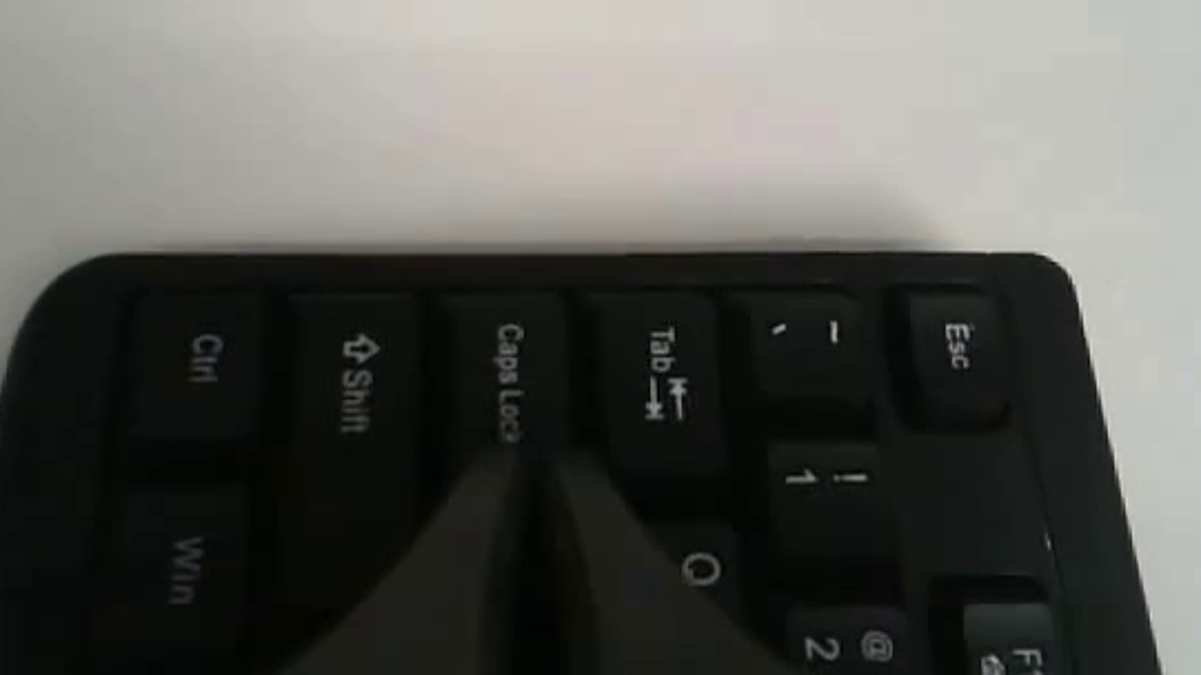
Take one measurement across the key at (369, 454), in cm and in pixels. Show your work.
True size ≈ 1.5 cm
Opposite edges: (288, 453), (417, 456)
Apparent size = √((417 − 288)² + (456 − 453)²) = 129 px
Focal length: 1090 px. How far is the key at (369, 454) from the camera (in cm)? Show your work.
Distance = focal length × true size / apparent size = 1090 × 1.5 / 129 = 12.7 cm
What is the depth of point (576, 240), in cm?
16.3
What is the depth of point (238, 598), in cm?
12.4
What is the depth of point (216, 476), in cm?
13.0
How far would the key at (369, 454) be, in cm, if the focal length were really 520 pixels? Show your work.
Distance = focal length × true size / apparent size = 520 × 1.5 / 129 = 6.0 cm
